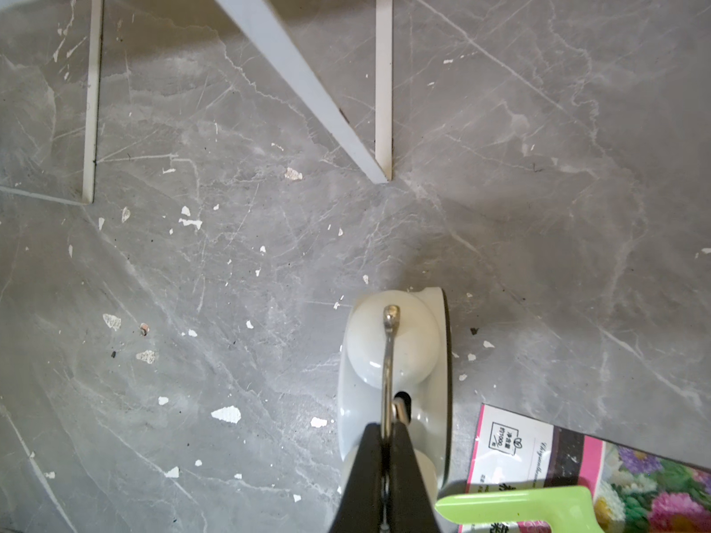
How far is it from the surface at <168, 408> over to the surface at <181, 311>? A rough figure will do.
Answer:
~75 millimetres
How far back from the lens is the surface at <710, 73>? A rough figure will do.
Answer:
~155 millimetres
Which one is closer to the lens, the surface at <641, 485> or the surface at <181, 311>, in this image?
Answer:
the surface at <641, 485>
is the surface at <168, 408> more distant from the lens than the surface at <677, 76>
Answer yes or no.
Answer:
yes
